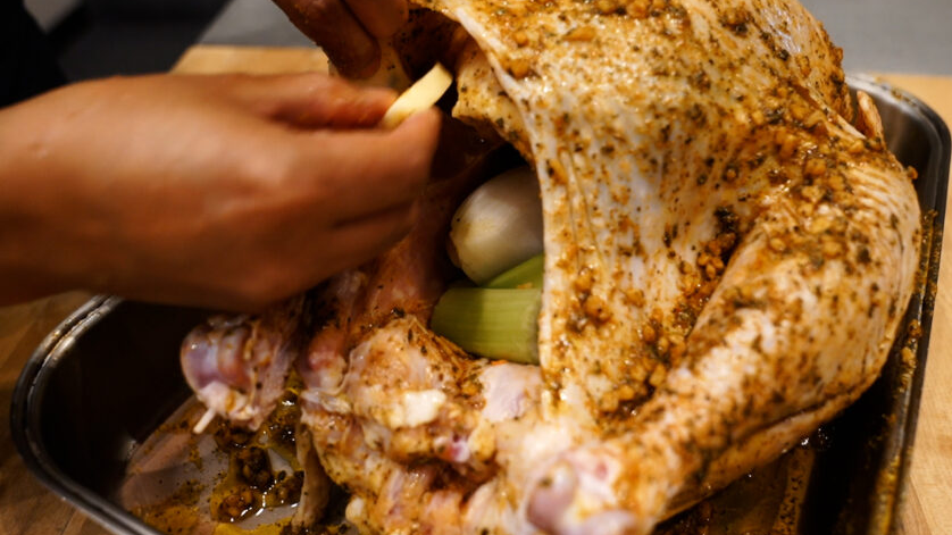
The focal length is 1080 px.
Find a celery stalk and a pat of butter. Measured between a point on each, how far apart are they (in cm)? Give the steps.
Celery stalk: at (491, 322), depth ≈ 33.4 cm
Pat of butter: at (418, 97), depth ≈ 32.1 cm
Gap in the image plane ≈ 7.1 cm
Depth gap = 33.4 - 32.1 = 1.3 cm
Distance = √(gap in the image plane² + depth gap²) = √(7.1² + 1.3²) = 7.2 cm
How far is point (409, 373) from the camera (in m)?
0.313
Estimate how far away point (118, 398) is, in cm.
38.7
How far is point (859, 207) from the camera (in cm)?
30.9
